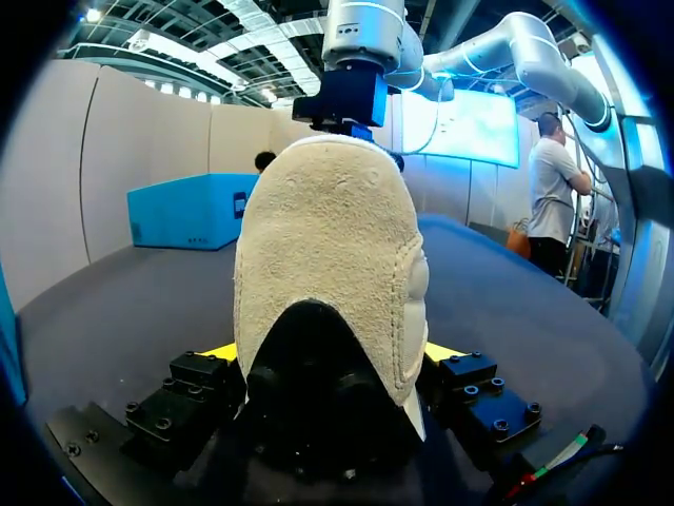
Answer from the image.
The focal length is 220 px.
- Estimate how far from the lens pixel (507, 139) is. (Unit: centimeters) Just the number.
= 122.3
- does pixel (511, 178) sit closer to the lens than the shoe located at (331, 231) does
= no
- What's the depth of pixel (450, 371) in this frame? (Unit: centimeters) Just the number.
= 7.2
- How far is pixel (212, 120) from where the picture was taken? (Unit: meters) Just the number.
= 1.825
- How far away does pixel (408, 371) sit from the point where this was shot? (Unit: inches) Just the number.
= 2.9
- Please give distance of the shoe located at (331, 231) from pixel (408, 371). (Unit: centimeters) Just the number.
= 6.0
